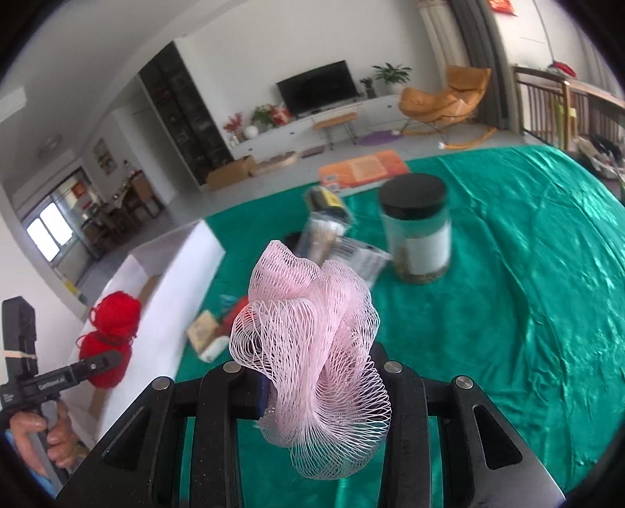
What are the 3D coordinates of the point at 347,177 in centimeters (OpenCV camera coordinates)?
(9.1, -19.8, 55.9)

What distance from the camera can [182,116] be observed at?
275.9cm

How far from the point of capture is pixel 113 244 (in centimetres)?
361.0

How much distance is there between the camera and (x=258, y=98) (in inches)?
103.84

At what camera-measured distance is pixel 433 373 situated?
8.16 inches

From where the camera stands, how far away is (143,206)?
3583mm

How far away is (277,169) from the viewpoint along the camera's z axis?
273.1 cm

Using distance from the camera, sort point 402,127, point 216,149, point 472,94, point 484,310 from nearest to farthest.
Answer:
1. point 484,310
2. point 472,94
3. point 402,127
4. point 216,149

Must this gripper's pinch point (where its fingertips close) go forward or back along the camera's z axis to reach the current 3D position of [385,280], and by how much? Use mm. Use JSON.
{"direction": "forward", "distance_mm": 194}

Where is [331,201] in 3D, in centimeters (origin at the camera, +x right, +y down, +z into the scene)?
(4.1, -10.8, 44.5)

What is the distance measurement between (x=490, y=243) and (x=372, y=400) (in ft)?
1.089

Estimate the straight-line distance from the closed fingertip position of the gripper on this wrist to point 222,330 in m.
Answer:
0.260

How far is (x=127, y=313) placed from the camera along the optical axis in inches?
8.89

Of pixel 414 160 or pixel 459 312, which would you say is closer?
pixel 459 312

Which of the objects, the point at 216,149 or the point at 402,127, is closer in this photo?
the point at 402,127

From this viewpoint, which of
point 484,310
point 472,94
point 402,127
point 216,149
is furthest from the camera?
point 216,149

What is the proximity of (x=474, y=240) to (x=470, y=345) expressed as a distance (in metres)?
0.171

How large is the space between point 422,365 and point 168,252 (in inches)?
24.84

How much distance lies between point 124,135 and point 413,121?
463.6 cm

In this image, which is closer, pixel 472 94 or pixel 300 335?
pixel 300 335

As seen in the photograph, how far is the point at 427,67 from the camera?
6.477ft

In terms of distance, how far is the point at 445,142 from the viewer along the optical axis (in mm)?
1779

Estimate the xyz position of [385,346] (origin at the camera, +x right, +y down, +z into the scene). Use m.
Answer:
(0.086, 0.098, 0.254)

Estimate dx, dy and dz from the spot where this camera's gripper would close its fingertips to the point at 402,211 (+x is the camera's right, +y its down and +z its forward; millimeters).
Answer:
(98, -88, 115)

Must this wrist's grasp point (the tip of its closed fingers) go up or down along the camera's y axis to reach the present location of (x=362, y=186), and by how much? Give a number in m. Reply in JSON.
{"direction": "up", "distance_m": 0.201}

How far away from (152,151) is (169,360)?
475.0cm

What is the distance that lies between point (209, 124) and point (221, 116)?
0.213m
